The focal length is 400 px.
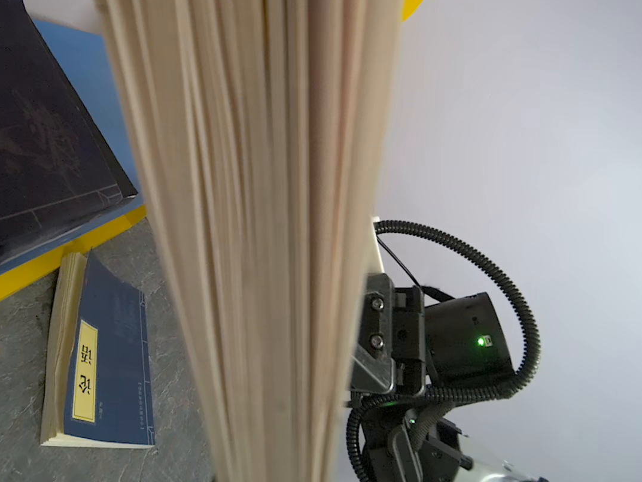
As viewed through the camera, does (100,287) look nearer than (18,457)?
No

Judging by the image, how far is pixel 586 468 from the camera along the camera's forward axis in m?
0.63

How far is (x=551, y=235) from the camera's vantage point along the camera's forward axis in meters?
0.60

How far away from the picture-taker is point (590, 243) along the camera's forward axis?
1.934 feet

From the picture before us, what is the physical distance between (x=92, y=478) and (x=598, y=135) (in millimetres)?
696

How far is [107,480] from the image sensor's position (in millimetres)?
374

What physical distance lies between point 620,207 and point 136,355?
0.64 m

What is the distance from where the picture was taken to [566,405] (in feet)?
2.05

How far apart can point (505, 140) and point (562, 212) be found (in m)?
0.12

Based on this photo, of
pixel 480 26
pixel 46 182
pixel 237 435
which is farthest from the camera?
pixel 480 26

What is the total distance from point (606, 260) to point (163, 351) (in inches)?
23.55

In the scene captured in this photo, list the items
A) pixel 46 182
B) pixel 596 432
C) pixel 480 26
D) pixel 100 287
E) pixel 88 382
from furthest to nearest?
pixel 596 432 > pixel 480 26 > pixel 100 287 > pixel 88 382 > pixel 46 182

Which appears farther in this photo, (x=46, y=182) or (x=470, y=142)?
(x=470, y=142)

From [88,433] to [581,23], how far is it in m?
0.72

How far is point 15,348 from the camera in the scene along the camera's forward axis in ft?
1.13

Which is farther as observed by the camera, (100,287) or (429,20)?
(429,20)

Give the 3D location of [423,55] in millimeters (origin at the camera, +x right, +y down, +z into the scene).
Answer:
(140, -247, 593)

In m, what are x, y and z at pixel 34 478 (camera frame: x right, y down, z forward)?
(-0.244, 0.189, 0.312)

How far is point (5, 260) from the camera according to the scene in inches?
5.76

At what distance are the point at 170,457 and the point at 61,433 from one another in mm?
163

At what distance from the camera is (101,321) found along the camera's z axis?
42.9 cm

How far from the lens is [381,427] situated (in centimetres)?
30.5

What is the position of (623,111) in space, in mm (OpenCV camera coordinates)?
(372, -154, 567)
